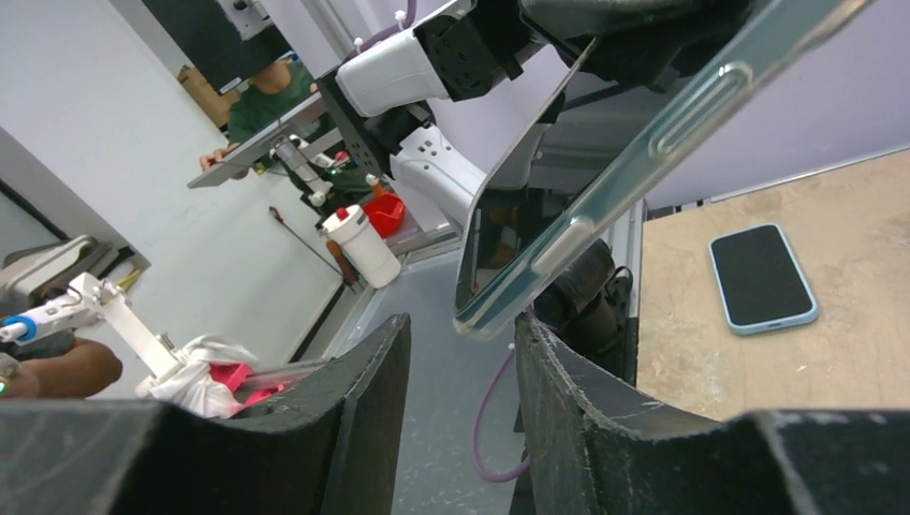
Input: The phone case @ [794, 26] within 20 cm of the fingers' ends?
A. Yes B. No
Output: A
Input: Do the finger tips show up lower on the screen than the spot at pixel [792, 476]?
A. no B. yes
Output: A
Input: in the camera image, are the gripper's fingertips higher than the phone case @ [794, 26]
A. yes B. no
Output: B
